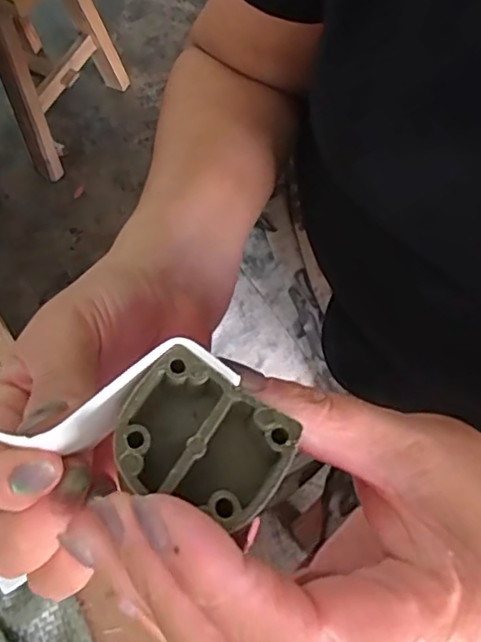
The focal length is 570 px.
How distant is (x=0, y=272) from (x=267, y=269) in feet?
2.497

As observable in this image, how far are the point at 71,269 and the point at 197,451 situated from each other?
969mm

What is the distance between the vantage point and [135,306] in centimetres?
21.7

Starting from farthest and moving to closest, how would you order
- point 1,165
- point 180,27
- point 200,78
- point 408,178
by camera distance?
point 180,27
point 1,165
point 200,78
point 408,178

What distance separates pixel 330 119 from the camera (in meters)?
0.246

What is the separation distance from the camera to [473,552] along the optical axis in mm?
168

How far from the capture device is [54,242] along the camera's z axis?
106.0 cm

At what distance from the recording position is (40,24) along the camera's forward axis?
111.9 cm

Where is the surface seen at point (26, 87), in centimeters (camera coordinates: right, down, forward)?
(-37.9, -41.1, 90.9)

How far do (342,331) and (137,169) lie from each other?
831mm

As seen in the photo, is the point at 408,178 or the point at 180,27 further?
the point at 180,27

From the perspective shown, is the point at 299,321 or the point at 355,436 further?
the point at 299,321

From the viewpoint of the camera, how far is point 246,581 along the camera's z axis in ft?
0.453

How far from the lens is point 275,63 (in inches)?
12.53

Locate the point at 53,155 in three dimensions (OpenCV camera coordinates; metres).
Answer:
(-0.366, -0.321, 1.035)

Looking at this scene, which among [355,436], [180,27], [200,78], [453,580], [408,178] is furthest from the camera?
[180,27]

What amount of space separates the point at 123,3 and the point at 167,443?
1.342m

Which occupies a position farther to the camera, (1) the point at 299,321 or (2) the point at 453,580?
(1) the point at 299,321

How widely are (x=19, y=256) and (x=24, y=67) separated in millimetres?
354

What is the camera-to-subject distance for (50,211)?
107.2cm

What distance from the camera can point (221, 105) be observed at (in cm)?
32.5

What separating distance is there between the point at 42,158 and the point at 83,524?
3.268 feet

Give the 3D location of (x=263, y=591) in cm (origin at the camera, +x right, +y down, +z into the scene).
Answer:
(0.4, 5.6, 13.9)
